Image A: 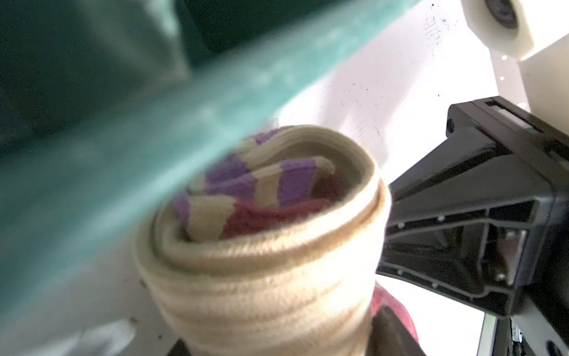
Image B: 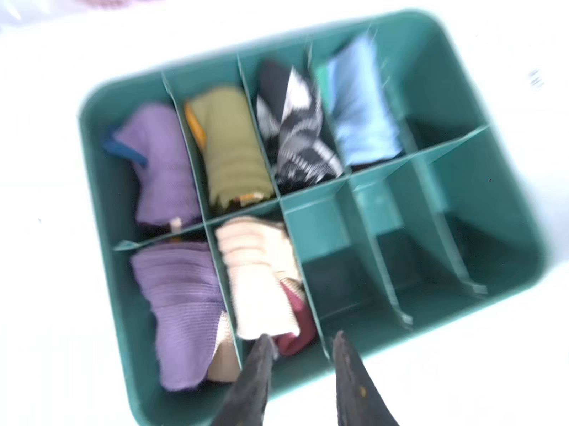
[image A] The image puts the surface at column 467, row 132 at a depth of 134 mm.
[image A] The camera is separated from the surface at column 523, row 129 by 126 mm.
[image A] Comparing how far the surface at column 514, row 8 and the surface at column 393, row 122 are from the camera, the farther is the surface at column 393, row 122.
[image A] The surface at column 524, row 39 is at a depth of 79 mm.
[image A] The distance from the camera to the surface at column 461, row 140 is 133 mm.
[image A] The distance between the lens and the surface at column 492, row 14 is 88 mm.
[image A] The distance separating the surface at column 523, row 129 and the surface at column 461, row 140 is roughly 24 mm.
